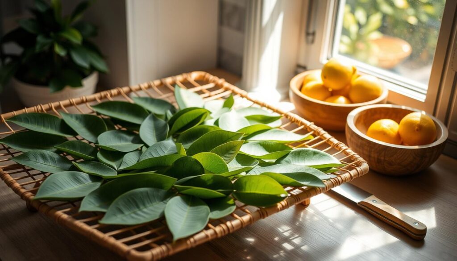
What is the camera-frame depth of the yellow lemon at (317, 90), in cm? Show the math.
Opposite edges: (302, 86), (331, 95)
Actual span parallel to the image plane: about 7.0 cm
Span in the image = sqrt((331 - 302)^2 + (95 - 86)^2) = 30 px
Focal length: about 500 px
Depth = focal length * actual span / span in the image = 500 * 7.0 / 30 = 116.7 cm
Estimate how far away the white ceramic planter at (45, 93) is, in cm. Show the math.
Opposite edges: (13, 88), (98, 81)
Actual span parallel to the image plane: about 22.0 cm
Span in the image = sqrt((98 - 13)^2 + (88 - 81)^2) = 85 px
Depth = focal length * actual span / span in the image = 500 * 22.0 / 85 = 129.4 cm
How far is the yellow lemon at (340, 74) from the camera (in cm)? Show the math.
Opposite edges: (343, 62), (329, 89)
Actual span parallel to the image plane: about 7.1 cm
Span in the image = sqrt((343 - 329)^2 + (89 - 62)^2) = 30 px
Depth = focal length * actual span / span in the image = 500 * 7.1 / 30 = 118.3 cm
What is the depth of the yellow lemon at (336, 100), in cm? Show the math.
Opposite edges: (324, 100), (350, 102)
Actual span parallel to the image plane: about 6.0 cm
Span in the image = sqrt((350 - 324)^2 + (102 - 100)^2) = 26 px
Depth = focal length * actual span / span in the image = 500 * 6.0 / 26 = 115.4 cm
